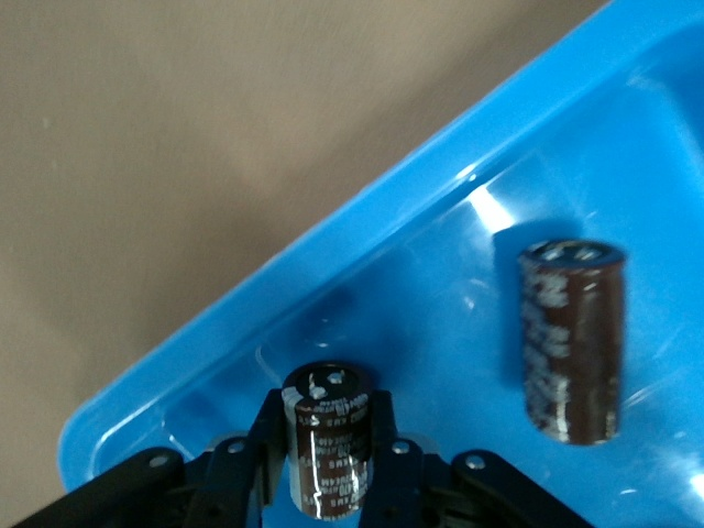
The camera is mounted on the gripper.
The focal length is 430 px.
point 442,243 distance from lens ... 14.4 cm
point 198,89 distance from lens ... 13.4 cm
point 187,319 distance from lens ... 15.9 cm
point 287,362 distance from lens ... 16.0 cm
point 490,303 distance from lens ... 15.1 cm
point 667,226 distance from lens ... 14.0 cm
